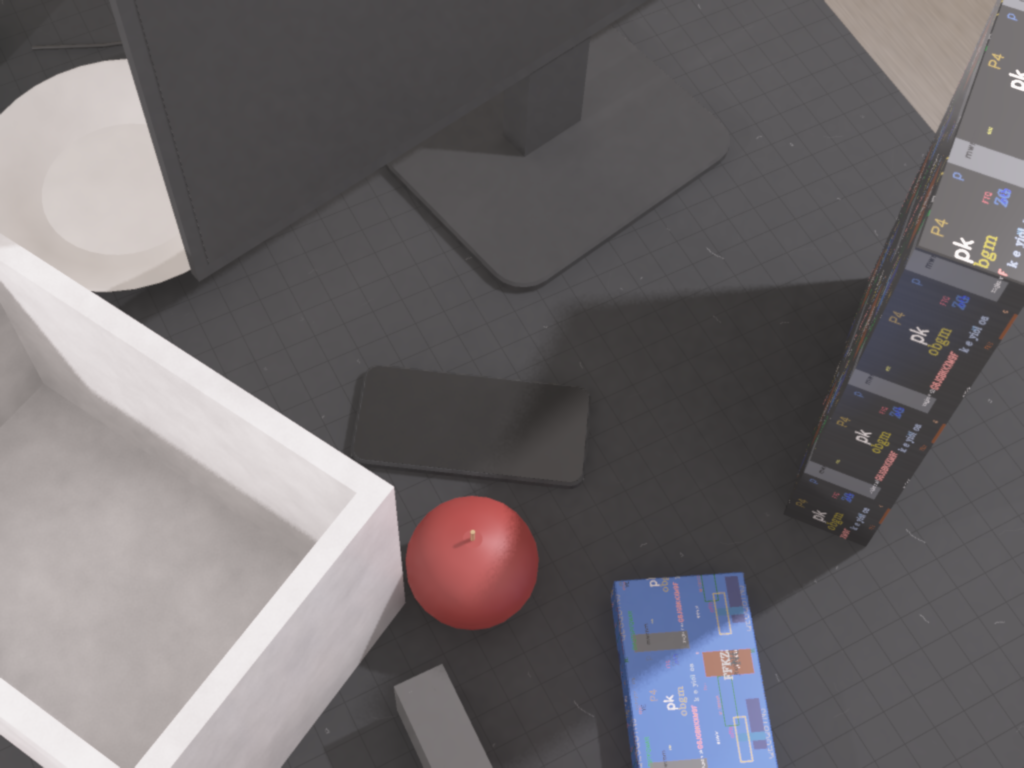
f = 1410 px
Prompt: Which one is farther, camera-wise: the surface at (403, 430) or the surface at (322, 514)?
Response: The surface at (403, 430)

Prompt: Which one is farther, camera-wise: the surface at (181, 513) or the surface at (227, 429)?
Response: The surface at (181, 513)

Prompt: Which one is farther, camera-wise: the surface at (68, 70) or the surface at (397, 409)?
Response: The surface at (68, 70)

Prompt: At what distance from the camera does the surface at (38, 93) appear?
Response: 1026 mm

Prompt: Estimate, in the real 3D scene, the distance from the surface at (403, 430) to the surface at (38, 93).
Response: 382 mm

Prompt: What distance separates the surface at (322, 514) from the surface at (397, 409)?
Response: 156 mm

